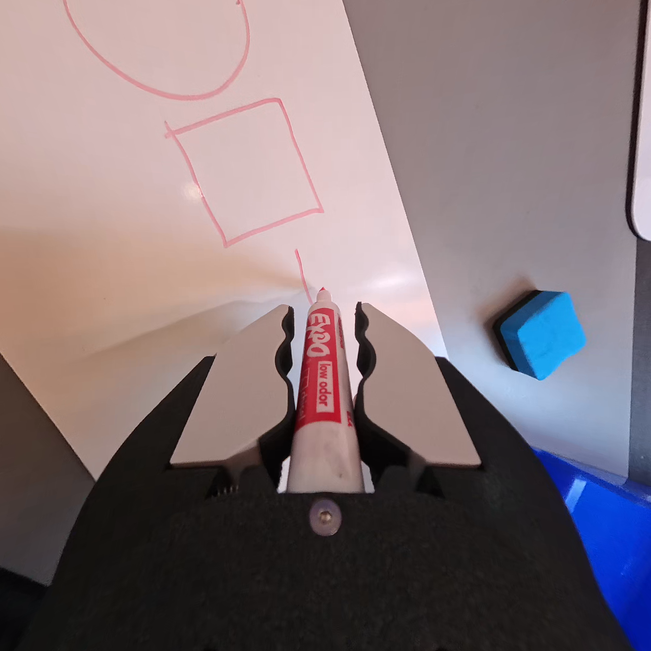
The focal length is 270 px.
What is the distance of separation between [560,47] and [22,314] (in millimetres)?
360

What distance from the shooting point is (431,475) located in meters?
0.061

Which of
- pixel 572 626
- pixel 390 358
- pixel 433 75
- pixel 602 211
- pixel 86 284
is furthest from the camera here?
pixel 602 211

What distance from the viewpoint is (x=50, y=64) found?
4.82 inches

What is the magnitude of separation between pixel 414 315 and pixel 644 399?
27.2cm

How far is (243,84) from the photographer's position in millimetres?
142

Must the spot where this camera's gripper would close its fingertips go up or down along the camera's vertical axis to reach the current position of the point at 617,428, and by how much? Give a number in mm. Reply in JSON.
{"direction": "down", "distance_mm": 107}

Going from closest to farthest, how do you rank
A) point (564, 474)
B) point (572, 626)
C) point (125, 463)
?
1. point (572, 626)
2. point (125, 463)
3. point (564, 474)

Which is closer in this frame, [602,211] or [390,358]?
[390,358]

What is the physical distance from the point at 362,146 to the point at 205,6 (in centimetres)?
9.9

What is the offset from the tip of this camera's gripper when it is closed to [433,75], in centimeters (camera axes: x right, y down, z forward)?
(6.6, -14.4, 2.2)

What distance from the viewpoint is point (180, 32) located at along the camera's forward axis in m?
0.132

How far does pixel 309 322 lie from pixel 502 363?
0.179 metres

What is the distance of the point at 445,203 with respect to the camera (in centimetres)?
18.1

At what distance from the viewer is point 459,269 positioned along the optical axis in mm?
192

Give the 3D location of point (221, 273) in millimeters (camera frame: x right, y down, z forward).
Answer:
(-58, -29, 154)

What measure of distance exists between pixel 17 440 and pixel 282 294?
158mm

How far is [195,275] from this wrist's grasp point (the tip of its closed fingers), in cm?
7.4

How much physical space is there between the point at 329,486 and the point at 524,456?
0.149 ft

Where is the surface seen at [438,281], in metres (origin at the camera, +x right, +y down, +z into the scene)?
(0.078, -0.030, 0.189)

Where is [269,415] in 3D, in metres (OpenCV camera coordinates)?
(-0.015, 0.024, 0.073)

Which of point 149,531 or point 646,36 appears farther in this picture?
point 646,36

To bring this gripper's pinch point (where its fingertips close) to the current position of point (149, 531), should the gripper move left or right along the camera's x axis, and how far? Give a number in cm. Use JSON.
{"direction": "left", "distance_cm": 3.3}

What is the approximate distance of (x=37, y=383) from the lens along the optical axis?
14.1 cm

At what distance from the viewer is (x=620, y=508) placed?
0.280 m

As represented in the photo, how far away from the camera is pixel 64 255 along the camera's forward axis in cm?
13.5

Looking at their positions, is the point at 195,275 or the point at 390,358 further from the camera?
the point at 195,275
